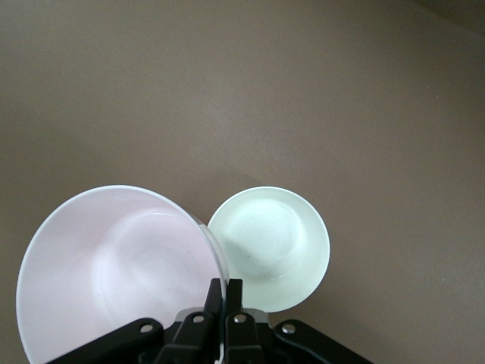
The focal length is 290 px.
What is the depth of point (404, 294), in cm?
31.6
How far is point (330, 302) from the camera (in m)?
0.32
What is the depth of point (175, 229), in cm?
19.8
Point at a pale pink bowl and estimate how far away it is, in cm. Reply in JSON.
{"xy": [114, 265], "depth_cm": 19.9}
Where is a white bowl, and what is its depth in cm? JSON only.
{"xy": [273, 246], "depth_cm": 31.0}
